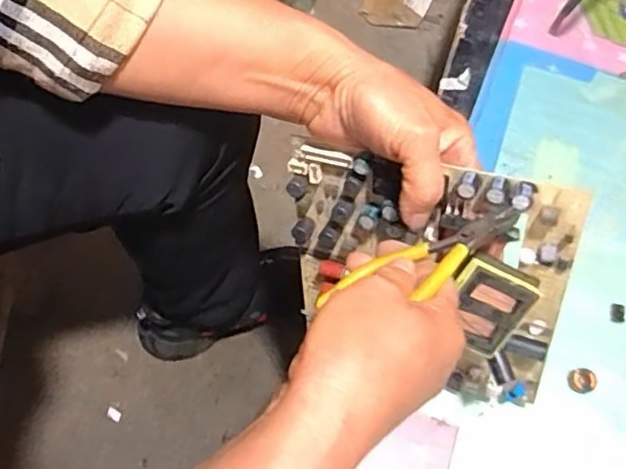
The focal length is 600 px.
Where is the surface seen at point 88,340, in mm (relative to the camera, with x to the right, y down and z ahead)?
(-274, 130, 757)

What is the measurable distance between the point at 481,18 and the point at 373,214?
0.390 m

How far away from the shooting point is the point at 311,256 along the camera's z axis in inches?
16.95

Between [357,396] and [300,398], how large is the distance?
0.86 inches

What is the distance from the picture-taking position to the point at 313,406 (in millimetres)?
224

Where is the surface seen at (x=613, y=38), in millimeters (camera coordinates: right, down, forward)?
(329, -215, 638)

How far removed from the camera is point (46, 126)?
0.369 metres

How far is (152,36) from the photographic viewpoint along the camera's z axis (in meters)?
0.316

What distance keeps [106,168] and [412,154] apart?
7.84 inches

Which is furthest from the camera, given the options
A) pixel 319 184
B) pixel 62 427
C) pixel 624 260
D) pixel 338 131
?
pixel 62 427

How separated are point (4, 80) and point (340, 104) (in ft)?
0.636

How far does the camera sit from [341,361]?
0.765ft

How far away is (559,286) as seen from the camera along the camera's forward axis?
0.357 metres

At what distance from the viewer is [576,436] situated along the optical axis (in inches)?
16.88

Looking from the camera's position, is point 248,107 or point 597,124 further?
point 597,124

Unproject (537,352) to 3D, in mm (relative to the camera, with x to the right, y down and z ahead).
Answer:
(145, 76, 379)

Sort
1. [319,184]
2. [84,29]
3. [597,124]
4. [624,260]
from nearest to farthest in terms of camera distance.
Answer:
[84,29], [319,184], [624,260], [597,124]

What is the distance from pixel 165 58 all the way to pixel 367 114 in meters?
0.111

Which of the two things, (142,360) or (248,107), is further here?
(142,360)

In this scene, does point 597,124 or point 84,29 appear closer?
point 84,29

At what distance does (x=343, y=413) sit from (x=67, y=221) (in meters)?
0.281

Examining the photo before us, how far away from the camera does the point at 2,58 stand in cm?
32.8

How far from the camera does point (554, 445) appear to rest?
42.8 cm
